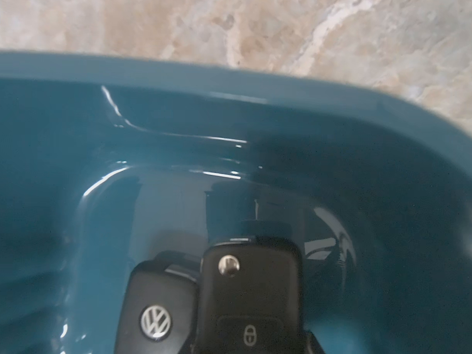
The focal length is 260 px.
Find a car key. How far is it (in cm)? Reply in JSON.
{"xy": [250, 318], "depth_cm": 8.8}
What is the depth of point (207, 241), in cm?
11.6
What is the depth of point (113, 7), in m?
0.128
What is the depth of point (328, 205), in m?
0.113
